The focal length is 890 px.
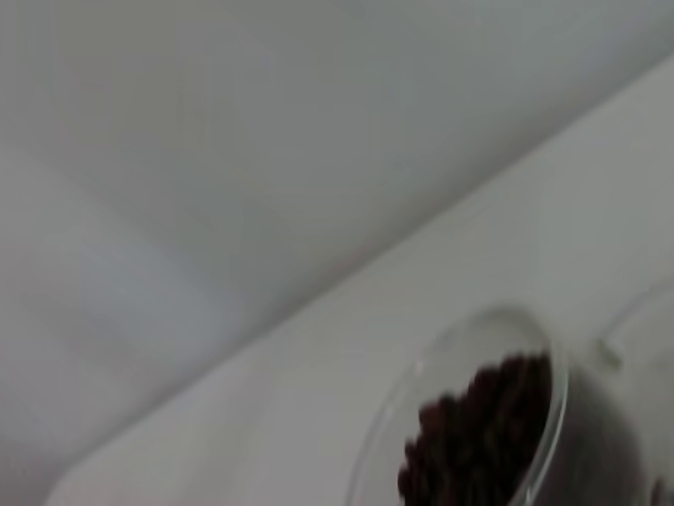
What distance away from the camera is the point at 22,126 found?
55.2cm

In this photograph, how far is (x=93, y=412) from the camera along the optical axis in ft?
2.57

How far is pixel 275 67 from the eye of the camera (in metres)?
0.48

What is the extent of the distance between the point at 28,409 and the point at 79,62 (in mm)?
398

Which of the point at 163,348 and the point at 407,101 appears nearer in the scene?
the point at 407,101

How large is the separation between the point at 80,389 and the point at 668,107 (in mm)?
552

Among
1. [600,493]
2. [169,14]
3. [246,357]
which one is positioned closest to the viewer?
[600,493]

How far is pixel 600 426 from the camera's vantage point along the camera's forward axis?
21.9cm

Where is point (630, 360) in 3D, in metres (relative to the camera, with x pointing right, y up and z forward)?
(0.100, -0.037, 0.304)

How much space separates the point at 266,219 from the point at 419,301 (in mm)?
145

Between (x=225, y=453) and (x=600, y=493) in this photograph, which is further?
(x=225, y=453)

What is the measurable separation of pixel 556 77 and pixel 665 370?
21.2 cm

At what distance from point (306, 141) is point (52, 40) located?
0.15 m

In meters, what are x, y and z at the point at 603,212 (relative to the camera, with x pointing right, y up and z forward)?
(0.112, 0.017, 0.372)

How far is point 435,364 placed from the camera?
0.883ft

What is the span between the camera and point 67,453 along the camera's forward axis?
0.84 m

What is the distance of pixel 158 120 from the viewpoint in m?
0.53

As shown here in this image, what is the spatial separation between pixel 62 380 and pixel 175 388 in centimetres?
9.8

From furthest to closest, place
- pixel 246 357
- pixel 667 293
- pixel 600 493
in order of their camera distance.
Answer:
pixel 246 357 → pixel 667 293 → pixel 600 493

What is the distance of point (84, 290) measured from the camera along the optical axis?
66.1cm

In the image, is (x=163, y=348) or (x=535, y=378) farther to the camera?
(x=163, y=348)

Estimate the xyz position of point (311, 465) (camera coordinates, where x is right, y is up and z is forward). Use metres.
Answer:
(-0.013, -0.109, 0.465)

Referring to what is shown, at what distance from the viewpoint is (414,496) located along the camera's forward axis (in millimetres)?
253
